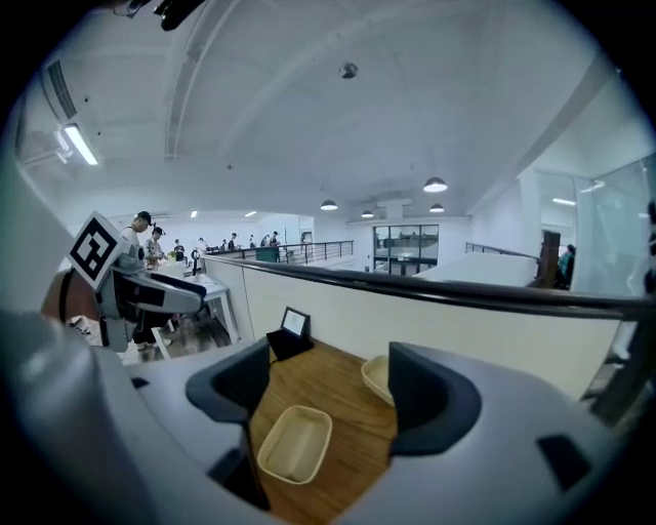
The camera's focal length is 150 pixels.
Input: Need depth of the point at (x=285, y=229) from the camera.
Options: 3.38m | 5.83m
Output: 5.83m
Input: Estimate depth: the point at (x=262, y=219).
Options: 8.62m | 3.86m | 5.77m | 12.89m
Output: 5.77m
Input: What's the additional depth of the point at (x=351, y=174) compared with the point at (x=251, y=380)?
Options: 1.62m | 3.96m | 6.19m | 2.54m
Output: 3.96m
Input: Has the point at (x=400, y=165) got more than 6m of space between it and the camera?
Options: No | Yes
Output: No
